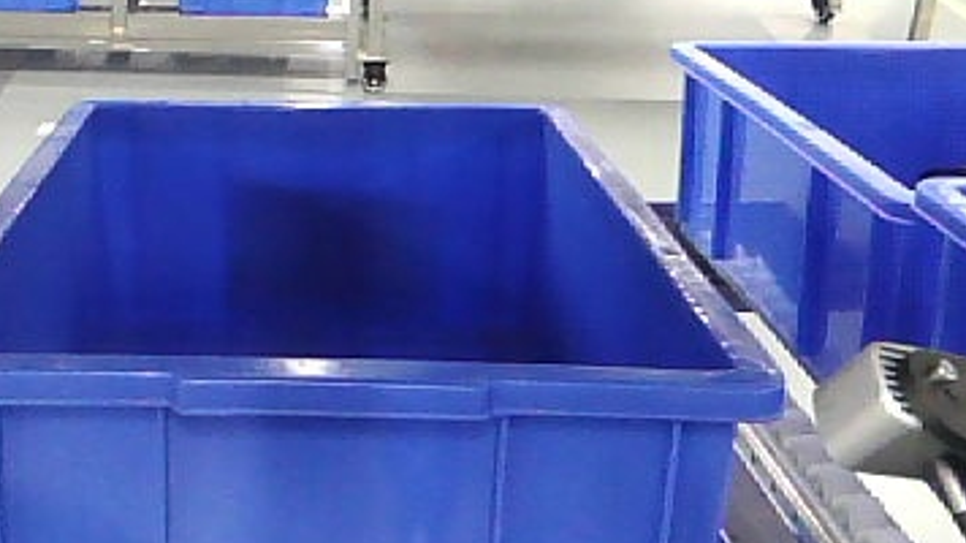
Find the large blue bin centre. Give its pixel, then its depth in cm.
(229, 400), 51.0 cm
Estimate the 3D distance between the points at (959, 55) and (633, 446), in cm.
83.4
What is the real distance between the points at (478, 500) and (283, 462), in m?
0.081
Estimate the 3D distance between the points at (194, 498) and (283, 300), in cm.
45.1
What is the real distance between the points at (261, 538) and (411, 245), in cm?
45.0
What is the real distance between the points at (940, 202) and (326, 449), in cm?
38.9
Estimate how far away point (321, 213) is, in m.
0.976
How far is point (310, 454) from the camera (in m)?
0.540
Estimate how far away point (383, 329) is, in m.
0.985
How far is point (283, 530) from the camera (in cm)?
55.0
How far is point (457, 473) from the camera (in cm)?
54.0
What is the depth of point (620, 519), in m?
0.546
